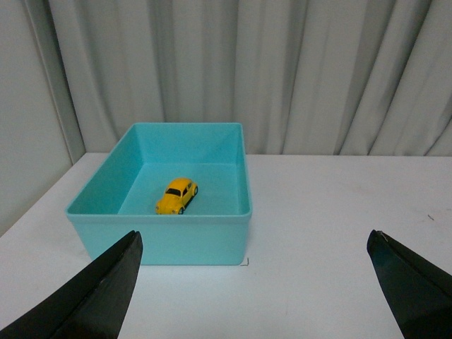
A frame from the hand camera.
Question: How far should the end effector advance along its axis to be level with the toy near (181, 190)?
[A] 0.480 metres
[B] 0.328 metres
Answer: [B] 0.328 metres

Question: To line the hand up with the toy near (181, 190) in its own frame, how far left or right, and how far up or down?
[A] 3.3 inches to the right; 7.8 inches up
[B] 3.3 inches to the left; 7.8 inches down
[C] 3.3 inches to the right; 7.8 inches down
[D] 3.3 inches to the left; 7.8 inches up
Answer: [B] 3.3 inches to the left; 7.8 inches down

